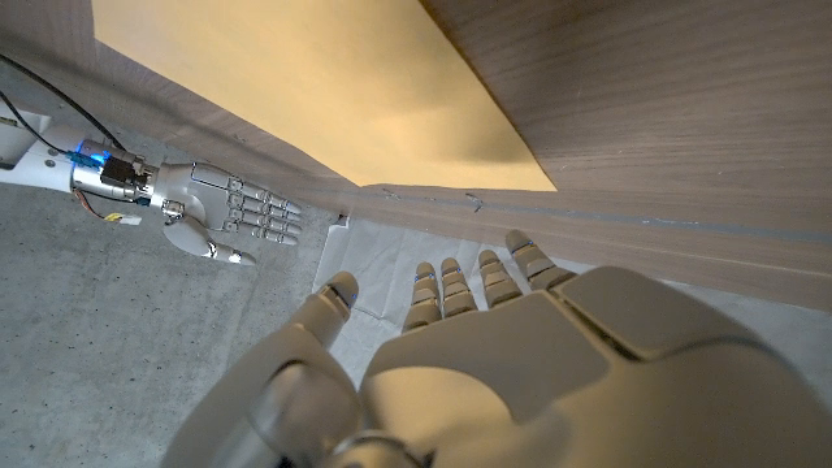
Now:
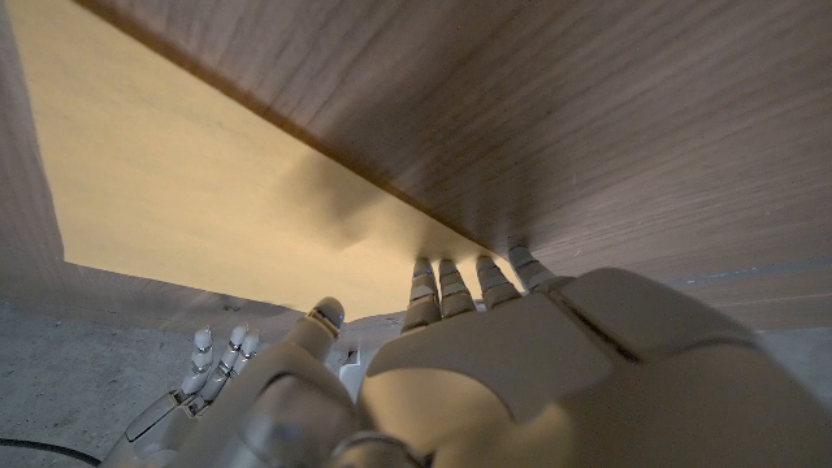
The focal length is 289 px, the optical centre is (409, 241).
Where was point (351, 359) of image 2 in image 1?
[341, 221]
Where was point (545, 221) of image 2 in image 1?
[544, 127]
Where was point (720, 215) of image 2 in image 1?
[685, 163]
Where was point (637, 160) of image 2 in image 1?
[634, 90]
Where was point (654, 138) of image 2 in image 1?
[653, 72]
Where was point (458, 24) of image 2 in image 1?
out of view
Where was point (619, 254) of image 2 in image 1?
[596, 178]
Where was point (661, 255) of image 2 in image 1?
[629, 189]
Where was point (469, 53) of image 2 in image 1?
out of view
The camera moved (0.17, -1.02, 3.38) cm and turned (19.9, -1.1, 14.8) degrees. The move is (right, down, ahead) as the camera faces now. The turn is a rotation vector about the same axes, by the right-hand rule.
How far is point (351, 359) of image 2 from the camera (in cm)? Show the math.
Same point in image 1: (341, 221)
Lens distortion: small, but non-square pixels can throw off triangulation
Estimated depth ≈ 93.9 cm
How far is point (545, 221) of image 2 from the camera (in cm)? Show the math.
Same point in image 1: (544, 127)
Lens distortion: small, but non-square pixels can throw off triangulation
Estimated depth ≈ 15.9 cm
